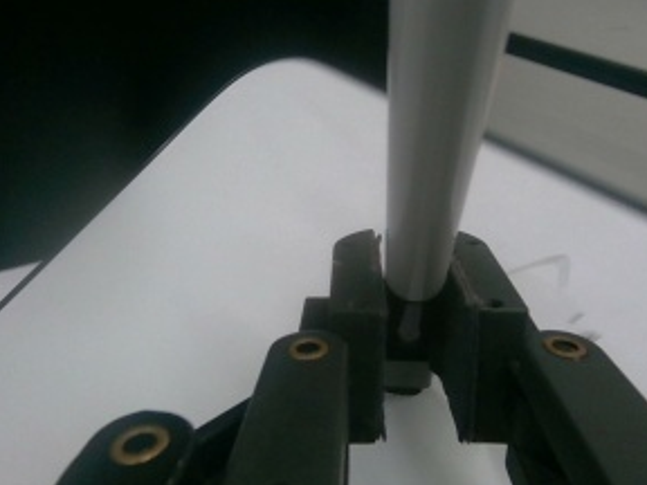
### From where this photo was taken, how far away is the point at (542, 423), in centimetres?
6.1 centimetres

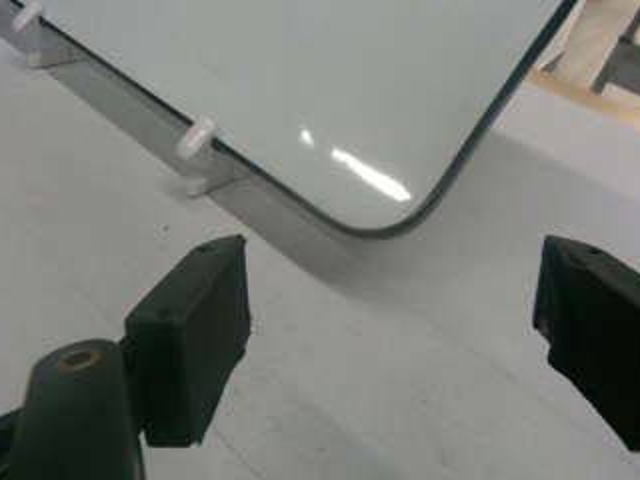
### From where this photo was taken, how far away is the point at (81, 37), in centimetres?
26.7 centimetres

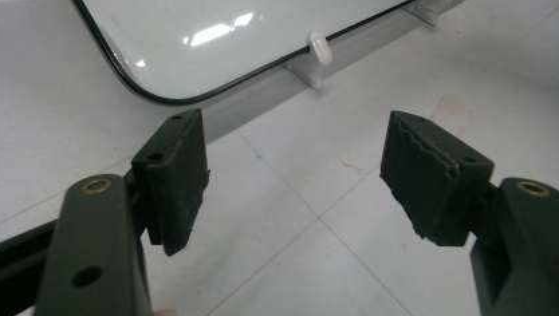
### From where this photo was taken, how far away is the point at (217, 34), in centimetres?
15.8 centimetres

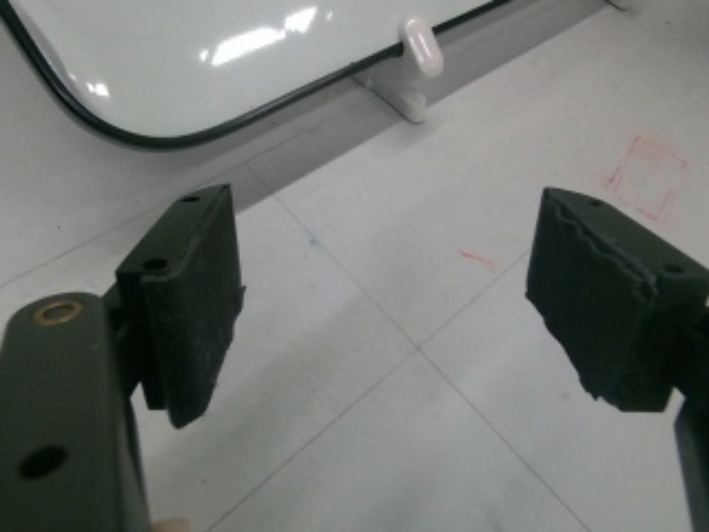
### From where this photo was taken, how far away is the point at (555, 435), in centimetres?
14.1 centimetres

